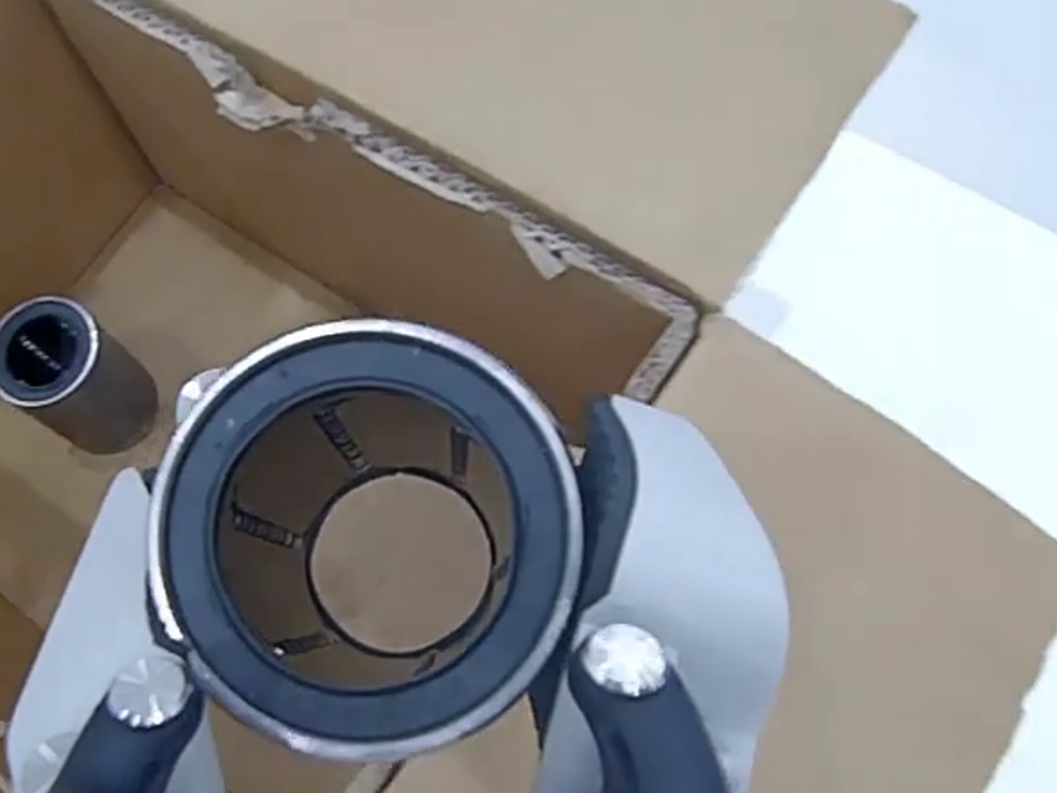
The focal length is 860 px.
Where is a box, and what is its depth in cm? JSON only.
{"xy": [319, 36], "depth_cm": 28.1}
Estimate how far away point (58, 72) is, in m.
0.370
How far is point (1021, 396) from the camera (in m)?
0.373
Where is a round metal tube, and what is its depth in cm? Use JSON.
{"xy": [96, 412], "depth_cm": 37.7}
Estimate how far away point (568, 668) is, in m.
0.085
